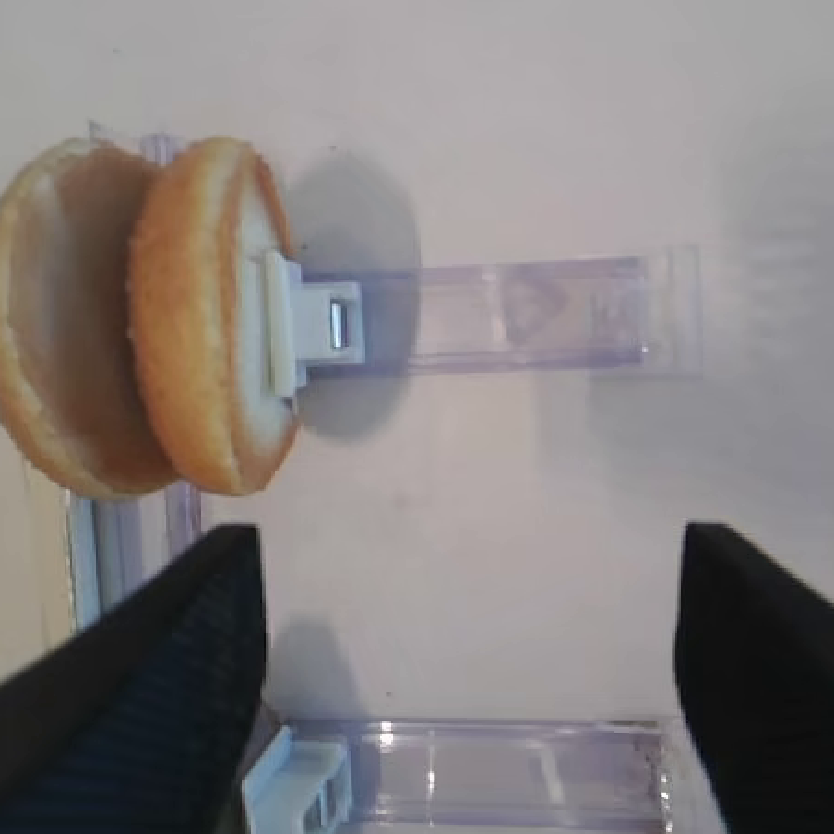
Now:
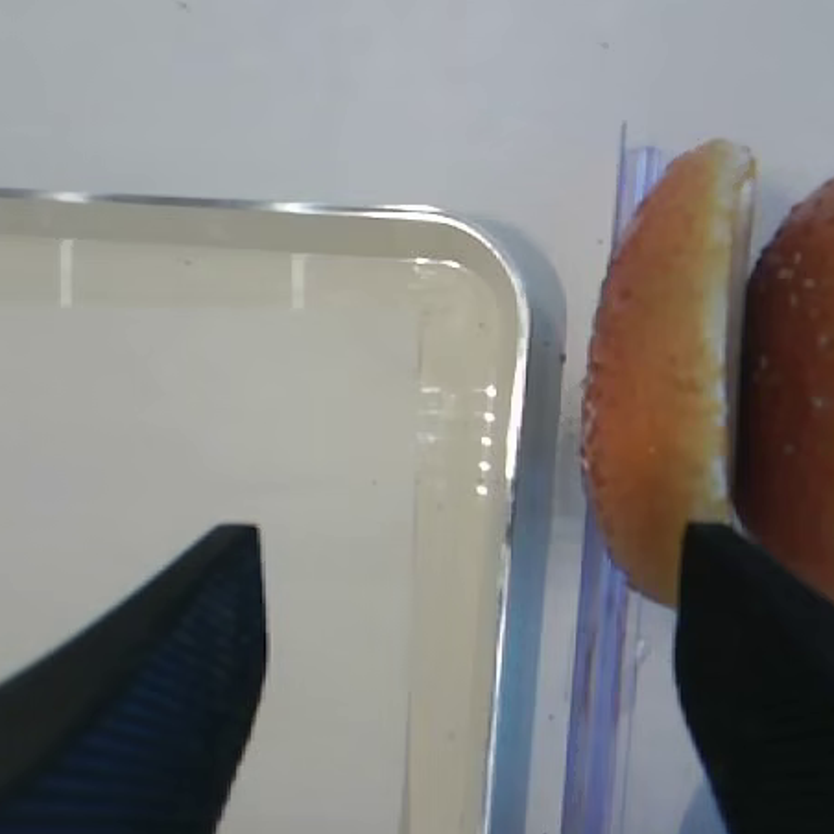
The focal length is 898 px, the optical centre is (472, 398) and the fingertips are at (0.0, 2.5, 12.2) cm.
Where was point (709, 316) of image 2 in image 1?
out of view
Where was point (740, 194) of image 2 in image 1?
[36, 185]
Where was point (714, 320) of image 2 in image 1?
[1, 281]
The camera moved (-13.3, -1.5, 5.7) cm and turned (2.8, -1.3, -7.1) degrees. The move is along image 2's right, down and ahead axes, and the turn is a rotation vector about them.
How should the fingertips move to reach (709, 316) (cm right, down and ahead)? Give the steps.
In image 1: out of view, so can't triangulate
Depth ≈ 14.3 cm
Right of the camera = (x - centre x) · depth / focal length = (709 - 472) · 14.3 / 898 = 3.8 cm
Down from the camera = (y - centre y) · depth / focal length = (316 - 398) · 14.3 / 898 = -1.3 cm
From the fingertips = (right, down, depth) - fingertips = (3.8, -1.3, 14.3) - (0.0, 2.5, 12.2) = (3.8, -3.8, 2.1) cm
Between the fingers? no
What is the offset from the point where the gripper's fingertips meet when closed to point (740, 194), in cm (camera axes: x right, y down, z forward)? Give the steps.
In image 1: (36, 185)
Lens distortion: small
Without the rotation = (36, 185) rotated by (-2.8, 1.3, 7.1) degrees = (92, 183)
Parallax in x = 92 - 740 = -648 px
Pixels from centre = 92 - 472 = -380 px
Depth = (focal length · move right - pixels from centre · move ahead) / parallax = (898 · (-13.3) - (-380) · 5.7) / (-648) = (-11943.4 - (-2166)) / (-648) = -9777.4 / (-648) = 15.1 cm
Right of the camera = (x - centre x) · depth / focal length = (740 - 472) · 15.1 / 898 = 4.5 cm
Down from the camera = (y - centre y) · depth / focal length = (194 - 398) · 15.1 / 898 = -3.4 cm
From the fingertips = (right, down, depth) - fingertips = (4.5, -3.4, 15.1) - (0.0, 2.5, 12.2) = (4.5, -5.9, 2.9) cm
Between the fingers? no
